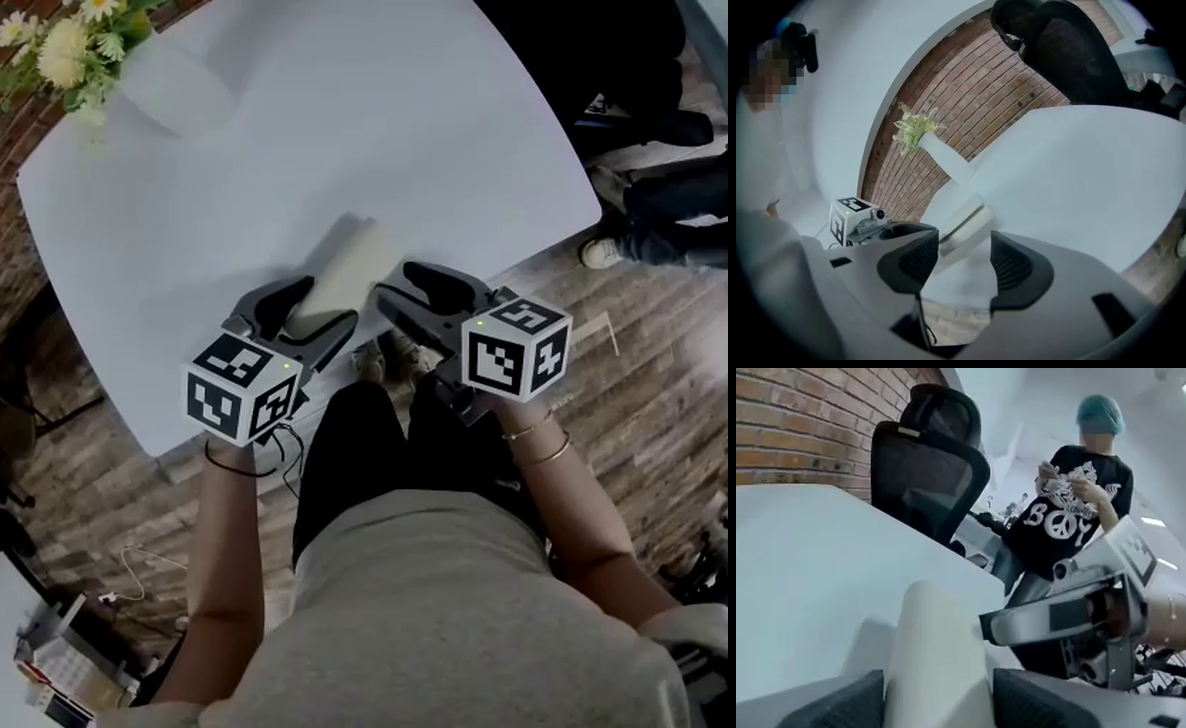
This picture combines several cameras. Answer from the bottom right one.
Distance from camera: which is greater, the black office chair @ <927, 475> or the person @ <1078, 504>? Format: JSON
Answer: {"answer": "person"}
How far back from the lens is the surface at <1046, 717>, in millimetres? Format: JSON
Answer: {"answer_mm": 49}
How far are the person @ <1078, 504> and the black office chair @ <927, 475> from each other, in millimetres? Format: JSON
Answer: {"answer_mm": 661}
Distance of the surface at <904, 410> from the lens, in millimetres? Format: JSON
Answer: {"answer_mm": 518}
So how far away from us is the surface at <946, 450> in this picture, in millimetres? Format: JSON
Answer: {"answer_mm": 529}
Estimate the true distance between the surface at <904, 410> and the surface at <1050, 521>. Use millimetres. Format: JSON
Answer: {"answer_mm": 726}
